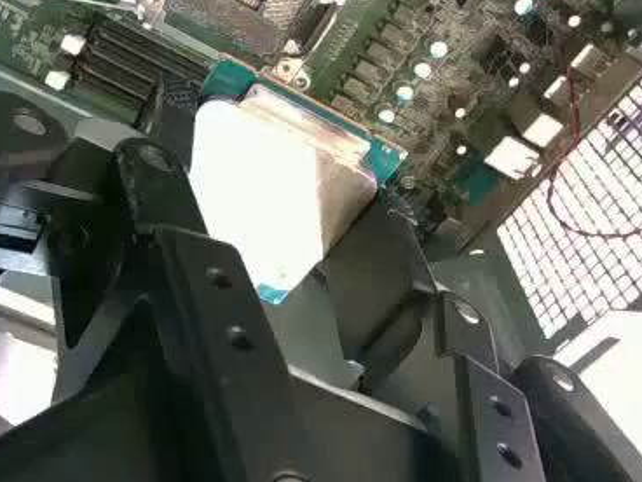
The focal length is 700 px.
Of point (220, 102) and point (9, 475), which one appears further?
point (220, 102)

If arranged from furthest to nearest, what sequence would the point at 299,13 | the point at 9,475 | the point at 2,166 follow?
the point at 299,13
the point at 2,166
the point at 9,475

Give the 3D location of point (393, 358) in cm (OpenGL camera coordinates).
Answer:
(1.2, -2.0, -12.3)

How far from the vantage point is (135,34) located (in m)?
0.315

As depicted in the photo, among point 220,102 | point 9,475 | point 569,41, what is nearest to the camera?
point 9,475

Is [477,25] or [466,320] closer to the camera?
[466,320]

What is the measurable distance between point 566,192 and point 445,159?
6.9cm

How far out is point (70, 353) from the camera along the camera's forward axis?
9.8 cm

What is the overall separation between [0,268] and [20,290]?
0.135 metres

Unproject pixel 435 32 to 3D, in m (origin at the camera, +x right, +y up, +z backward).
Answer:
(0.053, 0.099, -0.332)

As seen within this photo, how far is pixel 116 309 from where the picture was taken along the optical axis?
0.093 meters

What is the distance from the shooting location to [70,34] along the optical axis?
298 millimetres

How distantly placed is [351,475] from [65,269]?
5.4 centimetres

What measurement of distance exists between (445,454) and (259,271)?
78 millimetres

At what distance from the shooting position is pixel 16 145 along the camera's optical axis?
0.298 ft

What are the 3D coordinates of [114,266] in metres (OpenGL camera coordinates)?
(-0.030, -0.004, -0.099)

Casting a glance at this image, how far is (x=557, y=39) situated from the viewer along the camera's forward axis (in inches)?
13.24

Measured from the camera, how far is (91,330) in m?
0.097

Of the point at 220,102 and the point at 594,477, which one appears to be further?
the point at 220,102

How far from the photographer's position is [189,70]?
0.330m

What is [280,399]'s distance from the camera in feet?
0.238
